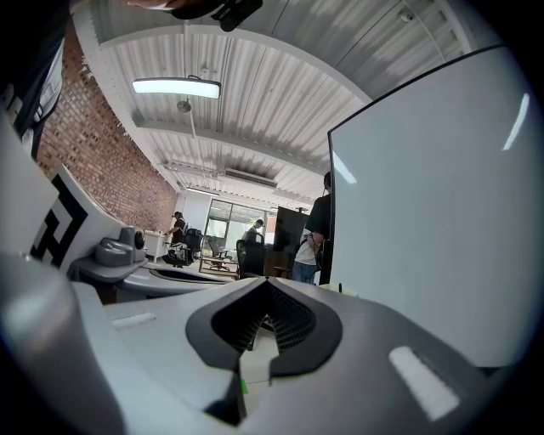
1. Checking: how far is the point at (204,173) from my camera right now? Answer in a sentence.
The estimated depth of the point at (204,173) from the camera is 3.156 metres.
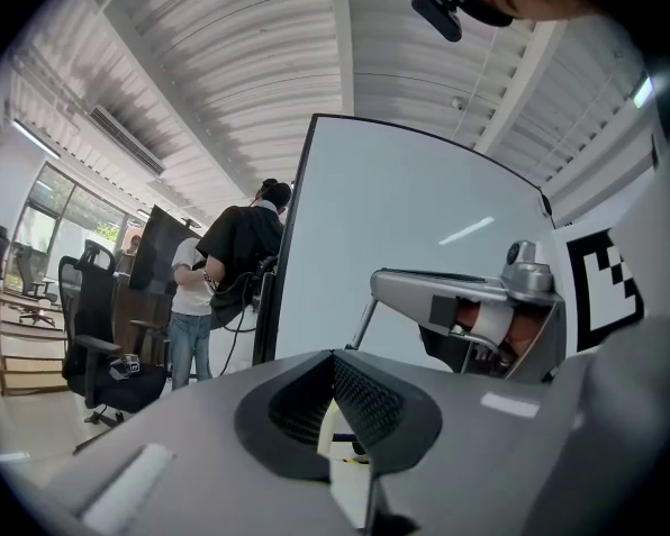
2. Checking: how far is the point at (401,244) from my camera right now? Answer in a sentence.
The estimated depth of the point at (401,244) from the camera is 0.357 metres.
